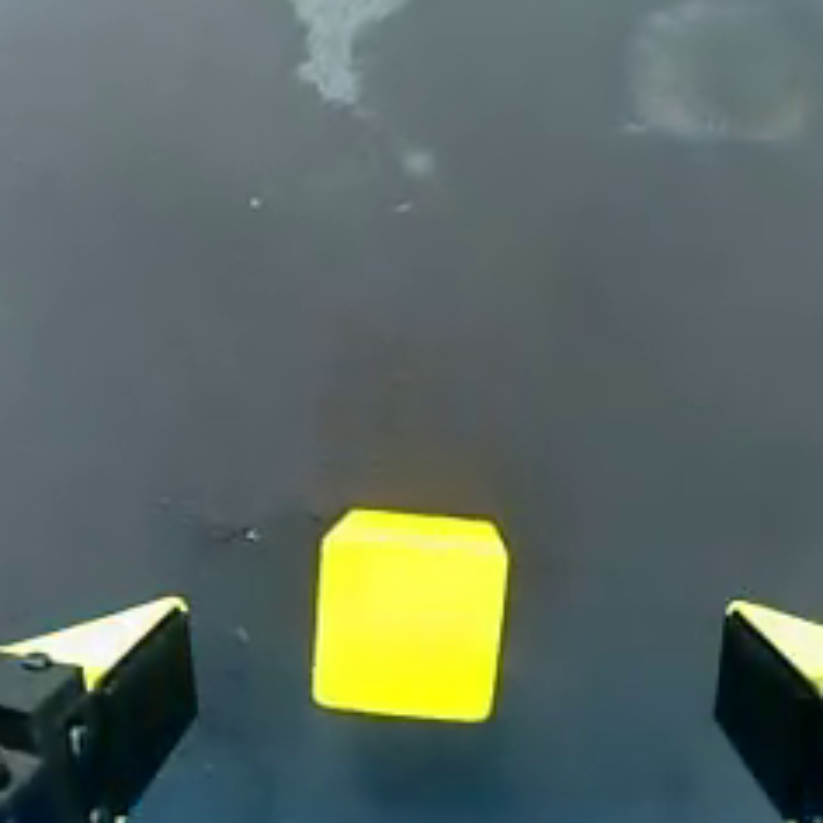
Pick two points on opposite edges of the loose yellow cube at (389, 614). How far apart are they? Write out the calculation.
Physical span ≈ 3.1 cm
Endpoints: (314, 608), (504, 625)
Apparent span = √((504 − 314)² + (625 − 608)²) = 191 px
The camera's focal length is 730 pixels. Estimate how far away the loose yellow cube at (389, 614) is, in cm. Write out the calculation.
Depth = focal length × physical span / apparent span = 730 × 3.1 / 191 = 11.8 cm
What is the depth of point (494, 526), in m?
0.143
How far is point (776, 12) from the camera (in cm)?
15.6
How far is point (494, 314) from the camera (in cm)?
14.7
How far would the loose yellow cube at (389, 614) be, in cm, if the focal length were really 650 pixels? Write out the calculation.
Depth = focal length × physical span / apparent span = 650 × 3.1 / 191 = 10.5 cm
